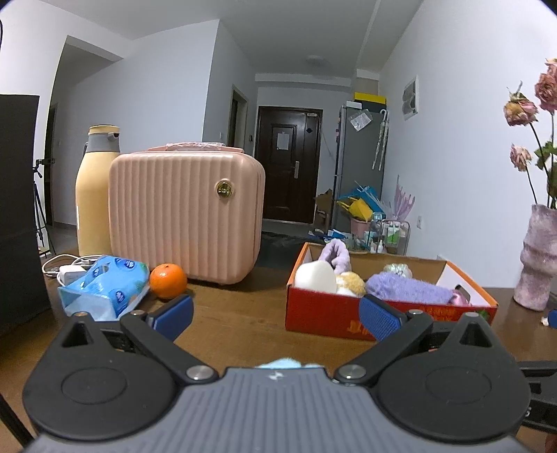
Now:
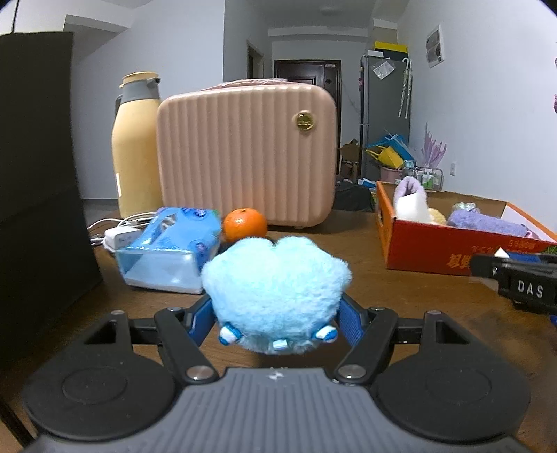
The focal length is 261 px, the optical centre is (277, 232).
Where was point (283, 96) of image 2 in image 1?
[208, 164]
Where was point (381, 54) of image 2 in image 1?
[360, 105]
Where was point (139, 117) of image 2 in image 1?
[98, 168]
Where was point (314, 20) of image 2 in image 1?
[300, 68]
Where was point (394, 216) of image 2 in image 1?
[289, 283]
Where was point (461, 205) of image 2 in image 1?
[393, 266]
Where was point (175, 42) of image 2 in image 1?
[164, 80]
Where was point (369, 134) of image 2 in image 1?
[341, 186]
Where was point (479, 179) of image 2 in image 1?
[443, 232]
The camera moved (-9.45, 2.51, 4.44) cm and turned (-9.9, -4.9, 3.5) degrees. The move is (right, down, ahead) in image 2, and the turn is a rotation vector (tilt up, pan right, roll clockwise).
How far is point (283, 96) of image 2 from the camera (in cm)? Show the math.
Match in image 1: (208, 164)
Lens distortion: too large to triangulate
Depth by eye ≈ 33.9 cm
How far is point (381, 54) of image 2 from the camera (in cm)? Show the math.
Match in image 1: (360, 105)
Lens distortion: too large to triangulate
Depth by eye ≈ 220.5 cm
